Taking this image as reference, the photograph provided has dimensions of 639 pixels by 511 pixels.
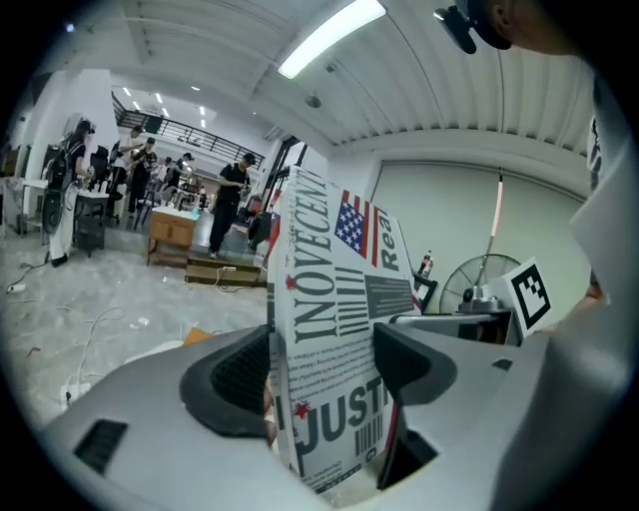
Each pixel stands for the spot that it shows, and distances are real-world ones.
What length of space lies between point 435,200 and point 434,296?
1170 millimetres

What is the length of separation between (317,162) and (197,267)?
3143mm

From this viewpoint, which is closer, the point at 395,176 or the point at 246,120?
the point at 395,176

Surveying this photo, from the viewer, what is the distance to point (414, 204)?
173.6cm

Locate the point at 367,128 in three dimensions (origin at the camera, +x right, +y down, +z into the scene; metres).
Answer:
(0.721, -1.883, 1.834)

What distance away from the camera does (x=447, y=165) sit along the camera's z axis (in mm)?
1406

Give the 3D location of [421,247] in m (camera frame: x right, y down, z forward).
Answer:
(1.235, -0.059, 1.620)

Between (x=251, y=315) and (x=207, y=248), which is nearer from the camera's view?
(x=251, y=315)

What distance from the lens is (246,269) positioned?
2.206 meters

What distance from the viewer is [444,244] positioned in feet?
4.666

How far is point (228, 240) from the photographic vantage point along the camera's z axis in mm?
2940

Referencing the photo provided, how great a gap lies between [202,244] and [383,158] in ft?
10.791

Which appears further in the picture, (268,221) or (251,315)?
(268,221)

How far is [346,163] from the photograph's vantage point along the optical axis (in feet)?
8.082

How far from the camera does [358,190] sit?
86.16 inches

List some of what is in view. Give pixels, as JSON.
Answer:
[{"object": "book", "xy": [334, 330]}]

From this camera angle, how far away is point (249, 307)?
157.4 cm

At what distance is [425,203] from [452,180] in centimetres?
46.2
